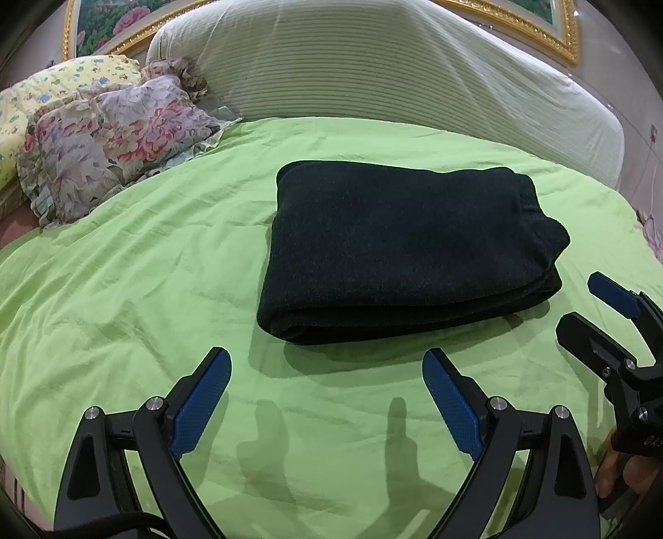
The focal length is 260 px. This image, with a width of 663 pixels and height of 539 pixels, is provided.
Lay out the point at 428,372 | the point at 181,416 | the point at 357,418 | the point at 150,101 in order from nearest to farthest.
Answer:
the point at 181,416 → the point at 428,372 → the point at 357,418 → the point at 150,101

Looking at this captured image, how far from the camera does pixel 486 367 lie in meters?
0.14

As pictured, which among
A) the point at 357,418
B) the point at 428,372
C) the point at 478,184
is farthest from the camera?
the point at 478,184

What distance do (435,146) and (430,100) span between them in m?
0.13

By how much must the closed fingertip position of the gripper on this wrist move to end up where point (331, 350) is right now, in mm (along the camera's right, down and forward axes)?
(3, 13, 27)

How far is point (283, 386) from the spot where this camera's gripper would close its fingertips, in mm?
42

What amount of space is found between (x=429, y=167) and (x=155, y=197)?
1.322 feet

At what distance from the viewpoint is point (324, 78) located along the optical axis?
1.280 feet

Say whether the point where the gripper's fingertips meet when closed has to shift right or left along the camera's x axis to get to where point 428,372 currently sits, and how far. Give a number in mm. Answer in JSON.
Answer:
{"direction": "right", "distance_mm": 45}

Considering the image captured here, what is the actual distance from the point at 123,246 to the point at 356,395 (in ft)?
0.93

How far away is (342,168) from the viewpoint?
0.560 ft

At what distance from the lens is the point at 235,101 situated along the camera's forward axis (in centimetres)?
44.7

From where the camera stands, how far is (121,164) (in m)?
0.32

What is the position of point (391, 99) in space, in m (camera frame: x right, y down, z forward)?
(0.129, -0.351, 0.406)

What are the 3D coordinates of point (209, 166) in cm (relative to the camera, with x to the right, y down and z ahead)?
(-18.5, -17.2, 34.3)

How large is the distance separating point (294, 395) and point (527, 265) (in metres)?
0.18

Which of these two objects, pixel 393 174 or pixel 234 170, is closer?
pixel 393 174

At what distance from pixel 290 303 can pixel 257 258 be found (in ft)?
0.35

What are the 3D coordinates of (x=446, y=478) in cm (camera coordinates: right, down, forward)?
(6.6, 11.3, 9.6)

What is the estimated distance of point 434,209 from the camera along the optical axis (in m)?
0.15

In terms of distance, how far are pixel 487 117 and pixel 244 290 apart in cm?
61.5

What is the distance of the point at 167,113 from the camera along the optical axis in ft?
1.15

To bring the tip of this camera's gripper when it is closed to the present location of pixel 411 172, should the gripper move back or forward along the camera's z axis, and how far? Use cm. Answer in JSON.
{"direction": "forward", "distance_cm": 4.3}

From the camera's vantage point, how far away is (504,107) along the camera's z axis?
0.39m

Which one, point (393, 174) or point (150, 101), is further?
point (150, 101)

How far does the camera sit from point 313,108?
44.2 cm

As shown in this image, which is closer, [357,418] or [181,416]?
[181,416]
